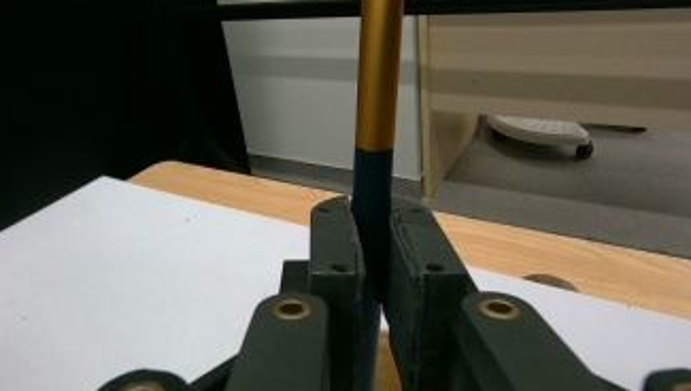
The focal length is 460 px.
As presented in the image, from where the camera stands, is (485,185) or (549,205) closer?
(549,205)

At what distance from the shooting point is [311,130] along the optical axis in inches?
64.52

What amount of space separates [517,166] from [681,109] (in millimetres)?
619

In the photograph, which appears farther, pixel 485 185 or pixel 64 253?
pixel 485 185

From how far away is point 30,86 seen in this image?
1.00 metres

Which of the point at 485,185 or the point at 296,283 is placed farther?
the point at 485,185

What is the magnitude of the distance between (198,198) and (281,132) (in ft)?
3.77

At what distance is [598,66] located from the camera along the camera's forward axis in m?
1.21

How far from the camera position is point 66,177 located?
111.5 centimetres

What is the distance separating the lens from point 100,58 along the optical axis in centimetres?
114.7

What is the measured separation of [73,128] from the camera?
3.648 ft

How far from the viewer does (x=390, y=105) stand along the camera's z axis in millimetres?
87

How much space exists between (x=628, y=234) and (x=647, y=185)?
308 mm

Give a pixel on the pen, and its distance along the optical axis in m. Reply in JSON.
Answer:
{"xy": [377, 71], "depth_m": 0.085}

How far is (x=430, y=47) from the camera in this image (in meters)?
1.39

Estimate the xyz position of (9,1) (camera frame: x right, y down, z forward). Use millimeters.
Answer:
(-695, -403, 932)

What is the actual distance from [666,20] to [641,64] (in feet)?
0.36

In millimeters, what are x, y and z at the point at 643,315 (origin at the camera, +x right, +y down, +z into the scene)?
(199, 80, 313)
